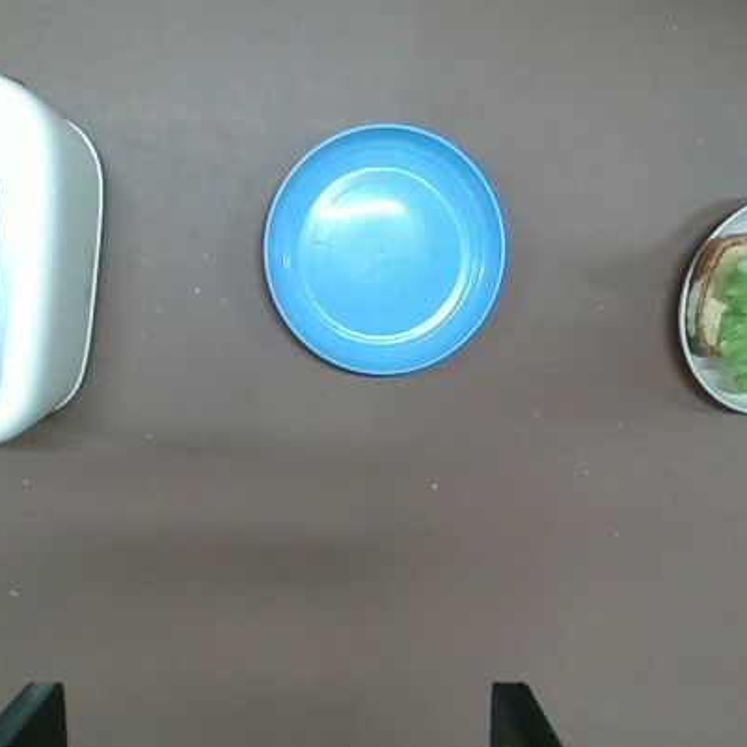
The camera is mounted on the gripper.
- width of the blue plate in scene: 19.8 centimetres
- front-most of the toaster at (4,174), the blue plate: the toaster
